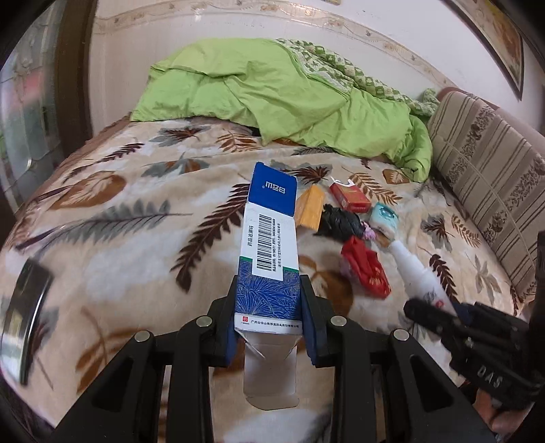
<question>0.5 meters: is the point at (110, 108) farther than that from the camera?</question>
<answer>yes</answer>
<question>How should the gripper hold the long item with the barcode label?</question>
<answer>Gently, by its sides</answer>
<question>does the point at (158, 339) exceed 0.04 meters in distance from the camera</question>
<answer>yes</answer>
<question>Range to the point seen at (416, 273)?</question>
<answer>It's roughly 0.138 meters from the lens.</answer>
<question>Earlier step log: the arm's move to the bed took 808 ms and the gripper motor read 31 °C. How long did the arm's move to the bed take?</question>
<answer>The move to the bed took 808 ms.</answer>
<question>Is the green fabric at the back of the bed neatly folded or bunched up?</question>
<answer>Bunched up</answer>
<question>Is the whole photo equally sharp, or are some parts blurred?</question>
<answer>The edges are blurred</answer>
